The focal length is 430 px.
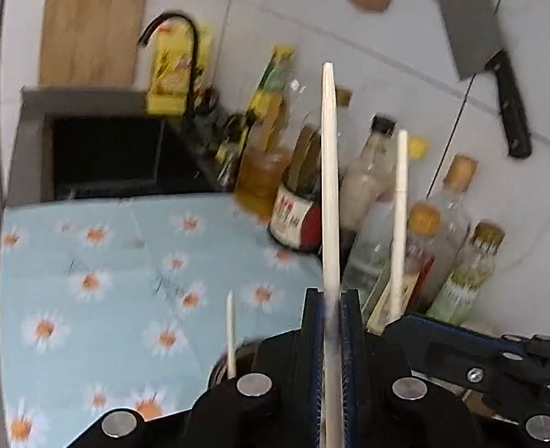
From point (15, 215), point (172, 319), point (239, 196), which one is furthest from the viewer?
point (239, 196)

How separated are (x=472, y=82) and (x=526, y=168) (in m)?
0.13

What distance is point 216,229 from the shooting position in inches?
26.96

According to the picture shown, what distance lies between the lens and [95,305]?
0.49 meters

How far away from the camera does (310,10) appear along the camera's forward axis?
2.407 feet

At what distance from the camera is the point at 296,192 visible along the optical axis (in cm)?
63.3

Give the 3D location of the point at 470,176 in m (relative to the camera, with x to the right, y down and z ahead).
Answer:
(0.217, -0.052, 0.444)

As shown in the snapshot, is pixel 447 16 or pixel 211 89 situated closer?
pixel 447 16

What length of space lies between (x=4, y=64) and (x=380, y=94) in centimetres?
89.4

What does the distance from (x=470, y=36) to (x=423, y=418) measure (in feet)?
1.63

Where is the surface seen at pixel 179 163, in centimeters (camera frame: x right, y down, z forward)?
(-22.5, -13.6, 98.2)

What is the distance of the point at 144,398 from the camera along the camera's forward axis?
1.317 ft

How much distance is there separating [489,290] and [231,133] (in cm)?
61.3

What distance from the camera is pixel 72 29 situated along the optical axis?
2.875 feet

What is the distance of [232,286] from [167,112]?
2.097 feet

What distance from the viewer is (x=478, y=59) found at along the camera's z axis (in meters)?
0.44

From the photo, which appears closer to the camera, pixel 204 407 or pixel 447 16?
pixel 204 407

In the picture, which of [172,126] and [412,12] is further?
[172,126]

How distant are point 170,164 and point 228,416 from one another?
40.49 inches

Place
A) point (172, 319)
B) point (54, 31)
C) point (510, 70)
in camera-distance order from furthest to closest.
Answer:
point (54, 31) > point (172, 319) > point (510, 70)

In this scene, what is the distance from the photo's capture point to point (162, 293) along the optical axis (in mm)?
538

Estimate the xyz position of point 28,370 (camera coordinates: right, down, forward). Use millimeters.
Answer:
(-265, 155, 385)

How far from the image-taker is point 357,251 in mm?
585
